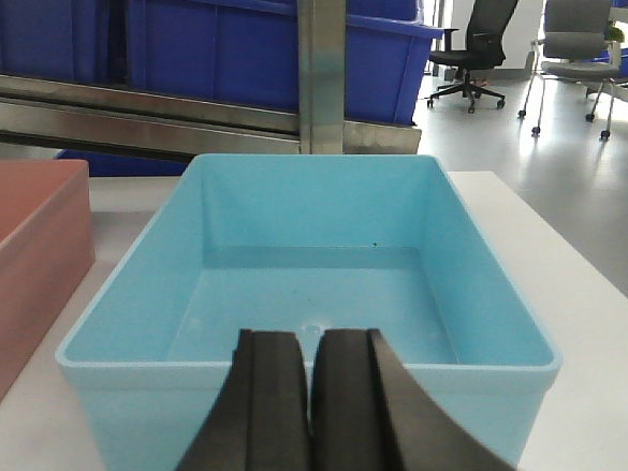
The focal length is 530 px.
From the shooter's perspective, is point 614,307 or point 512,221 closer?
point 614,307

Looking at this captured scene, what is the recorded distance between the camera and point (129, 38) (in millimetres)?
734

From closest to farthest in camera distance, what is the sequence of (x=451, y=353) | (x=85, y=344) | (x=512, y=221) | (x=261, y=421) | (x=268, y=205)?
1. (x=261, y=421)
2. (x=85, y=344)
3. (x=451, y=353)
4. (x=268, y=205)
5. (x=512, y=221)

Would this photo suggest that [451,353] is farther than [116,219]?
No

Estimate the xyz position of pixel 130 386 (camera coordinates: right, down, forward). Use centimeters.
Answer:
(-8.3, 6.9, 24.5)

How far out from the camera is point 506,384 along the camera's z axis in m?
0.243

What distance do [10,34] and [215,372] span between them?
0.680 meters

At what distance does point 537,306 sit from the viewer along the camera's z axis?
0.466 m

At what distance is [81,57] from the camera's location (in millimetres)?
730

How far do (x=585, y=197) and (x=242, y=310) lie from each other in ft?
8.619

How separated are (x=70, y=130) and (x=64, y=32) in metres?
0.129

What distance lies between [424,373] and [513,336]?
8.3 cm

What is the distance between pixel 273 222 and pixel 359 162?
0.355 ft

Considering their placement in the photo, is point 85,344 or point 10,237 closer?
point 85,344

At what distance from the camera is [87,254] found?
50.5cm

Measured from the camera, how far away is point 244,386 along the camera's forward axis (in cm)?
9.3

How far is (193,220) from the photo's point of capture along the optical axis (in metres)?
0.485

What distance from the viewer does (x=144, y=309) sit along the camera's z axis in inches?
13.92

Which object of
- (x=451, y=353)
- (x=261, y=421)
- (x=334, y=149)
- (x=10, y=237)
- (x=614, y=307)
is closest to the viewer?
(x=261, y=421)

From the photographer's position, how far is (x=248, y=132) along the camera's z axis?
74.8cm

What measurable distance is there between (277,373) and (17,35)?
788mm

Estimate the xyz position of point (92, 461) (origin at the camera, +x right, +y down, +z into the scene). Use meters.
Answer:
(-0.130, 0.133, 0.318)

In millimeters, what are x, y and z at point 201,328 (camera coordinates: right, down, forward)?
(-91, 76, 433)
